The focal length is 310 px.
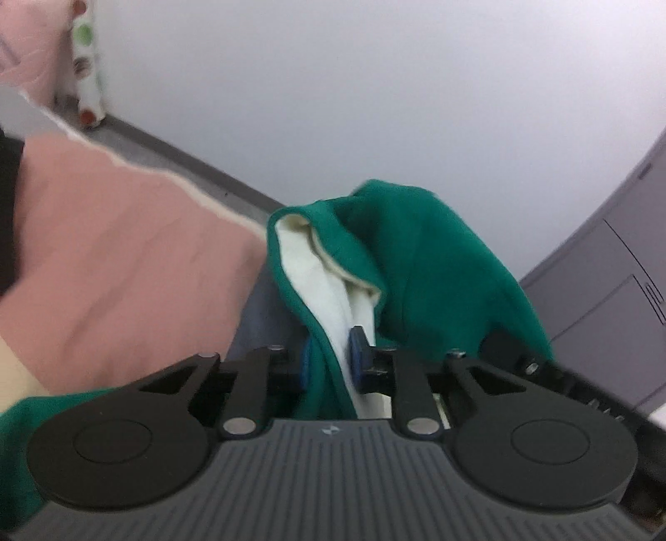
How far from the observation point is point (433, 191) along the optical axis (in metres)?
1.17

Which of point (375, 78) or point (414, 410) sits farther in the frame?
point (375, 78)

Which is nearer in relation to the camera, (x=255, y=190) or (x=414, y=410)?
(x=414, y=410)

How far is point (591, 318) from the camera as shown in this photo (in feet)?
3.24

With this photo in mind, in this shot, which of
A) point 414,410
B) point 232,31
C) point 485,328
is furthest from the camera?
point 232,31

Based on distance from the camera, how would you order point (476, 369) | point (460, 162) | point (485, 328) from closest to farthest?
point (476, 369), point (485, 328), point (460, 162)

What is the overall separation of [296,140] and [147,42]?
2.429 ft

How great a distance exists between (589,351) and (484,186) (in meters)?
0.84

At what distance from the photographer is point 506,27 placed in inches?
27.58

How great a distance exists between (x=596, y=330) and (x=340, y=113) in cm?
134.9

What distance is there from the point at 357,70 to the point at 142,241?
3.267ft

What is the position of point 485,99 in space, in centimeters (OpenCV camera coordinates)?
(54.6, -59.6, 89.9)

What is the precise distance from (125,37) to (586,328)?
7.359 feet

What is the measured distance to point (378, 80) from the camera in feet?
2.98

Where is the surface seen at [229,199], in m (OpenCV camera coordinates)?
(-0.433, -0.279, 1.236)

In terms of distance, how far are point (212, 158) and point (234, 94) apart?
292 millimetres

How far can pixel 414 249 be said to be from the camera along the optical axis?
0.16 meters

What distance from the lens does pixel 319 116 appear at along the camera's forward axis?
3.317ft

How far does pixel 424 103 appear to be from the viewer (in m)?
0.94

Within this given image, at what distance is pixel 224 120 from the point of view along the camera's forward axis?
102.9 cm

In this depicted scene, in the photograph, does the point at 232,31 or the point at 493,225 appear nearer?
the point at 232,31

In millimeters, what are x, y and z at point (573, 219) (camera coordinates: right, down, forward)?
(1169, -228, 1171)

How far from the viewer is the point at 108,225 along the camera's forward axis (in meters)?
0.14
